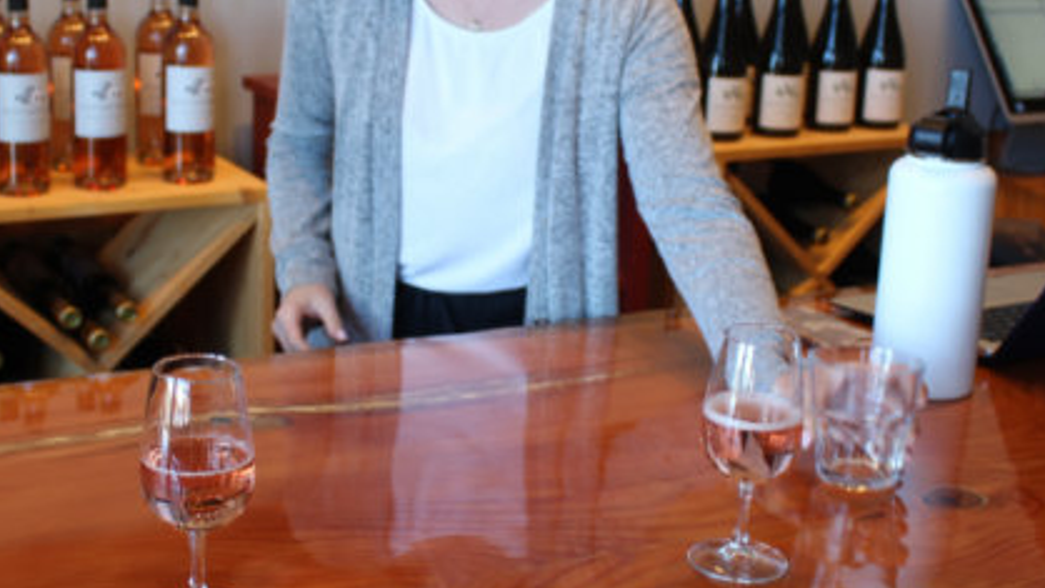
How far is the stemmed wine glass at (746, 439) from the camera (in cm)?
102.1
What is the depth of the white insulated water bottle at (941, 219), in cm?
133.1
